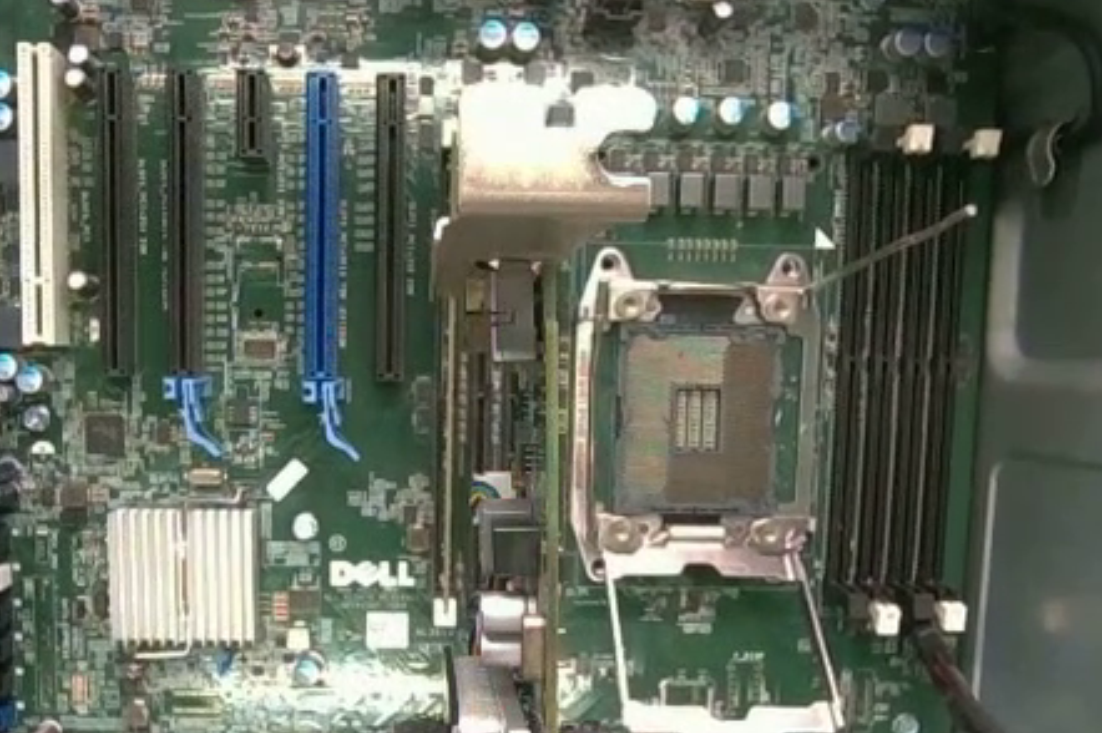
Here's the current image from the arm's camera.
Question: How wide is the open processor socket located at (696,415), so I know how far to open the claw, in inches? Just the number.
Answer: 3.0

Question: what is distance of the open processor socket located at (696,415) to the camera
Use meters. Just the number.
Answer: 0.305

